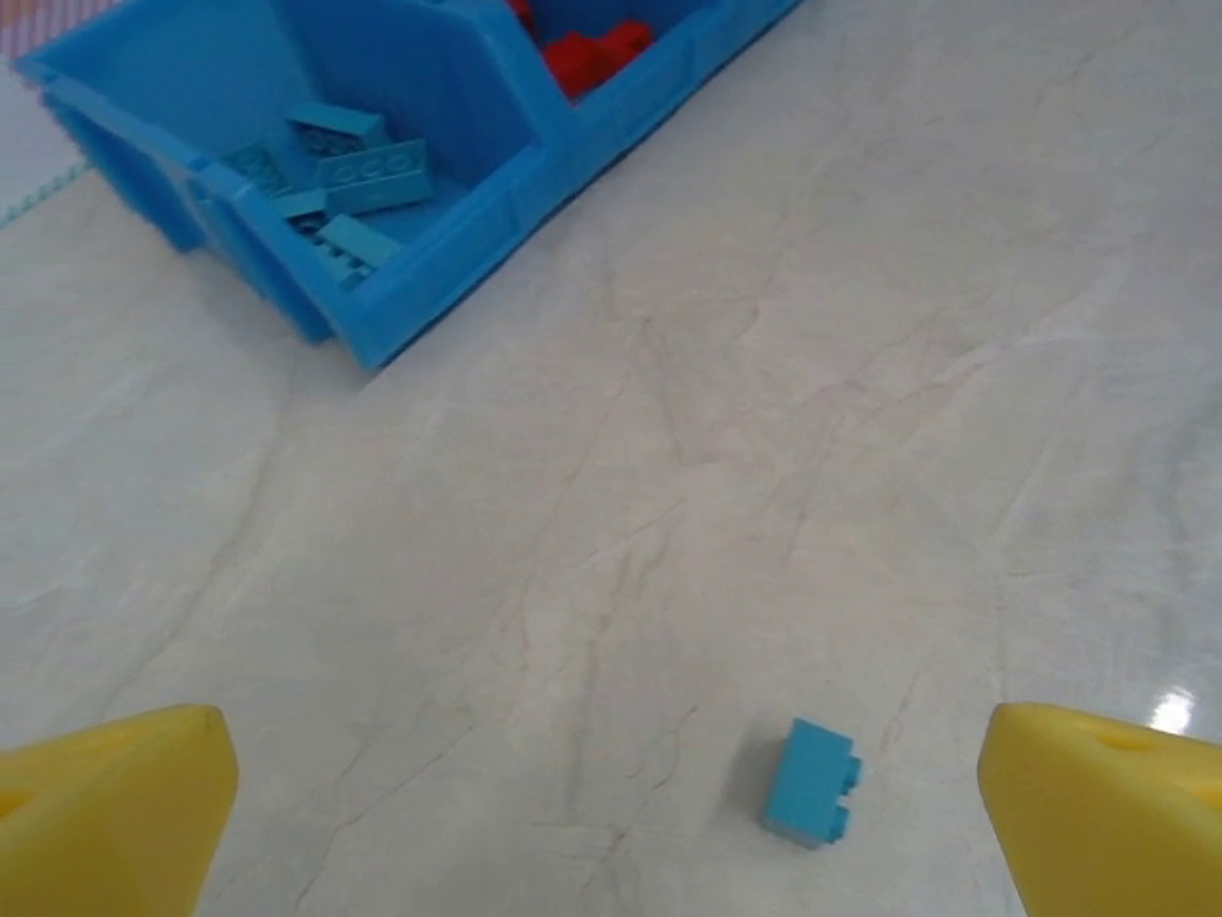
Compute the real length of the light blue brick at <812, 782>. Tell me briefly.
Around 3.5 centimetres, longest side.
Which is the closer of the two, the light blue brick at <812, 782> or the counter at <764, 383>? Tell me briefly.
The light blue brick, by the look of it.
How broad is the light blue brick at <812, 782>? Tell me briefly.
Roughly 2.1 centimetres.
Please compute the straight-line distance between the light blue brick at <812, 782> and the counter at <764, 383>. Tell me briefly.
~18.2 centimetres
